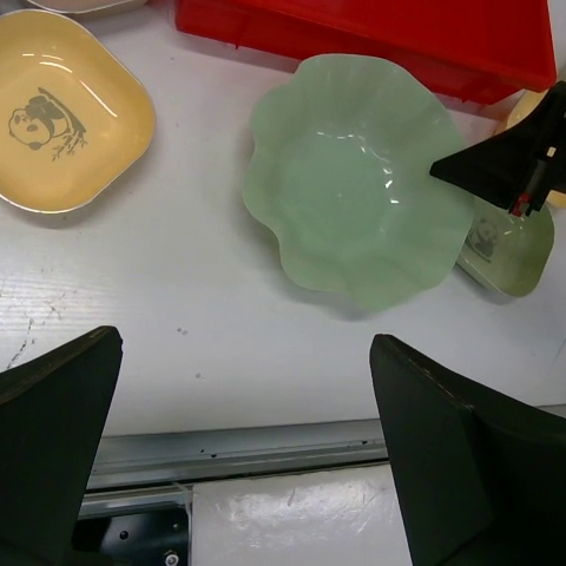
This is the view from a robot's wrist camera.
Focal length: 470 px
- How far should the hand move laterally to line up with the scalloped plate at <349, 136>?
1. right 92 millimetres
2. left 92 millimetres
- 1
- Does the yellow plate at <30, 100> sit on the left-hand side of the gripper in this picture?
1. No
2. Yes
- 2
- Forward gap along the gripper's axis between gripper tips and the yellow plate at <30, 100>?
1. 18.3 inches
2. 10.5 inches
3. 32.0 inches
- 2
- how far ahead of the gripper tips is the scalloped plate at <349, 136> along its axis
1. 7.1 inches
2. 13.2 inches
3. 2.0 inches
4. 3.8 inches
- 2
